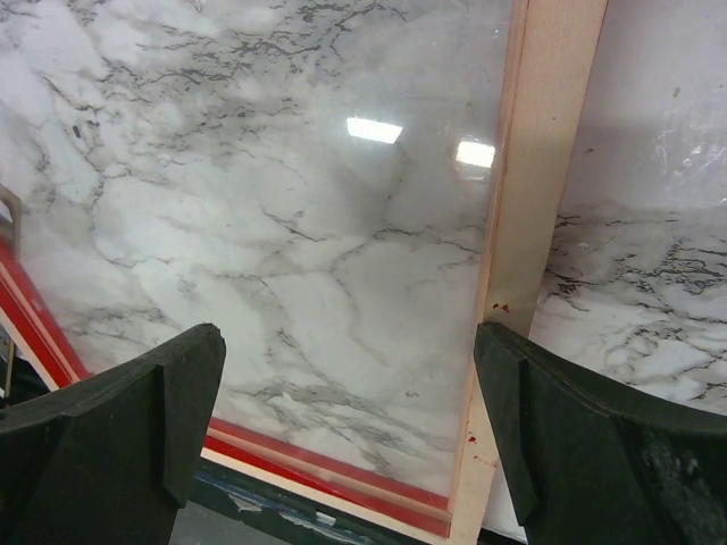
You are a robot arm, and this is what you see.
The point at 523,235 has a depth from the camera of 134 mm.
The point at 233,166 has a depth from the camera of 179 mm.
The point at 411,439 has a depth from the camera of 241 mm.
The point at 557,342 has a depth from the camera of 170 mm.
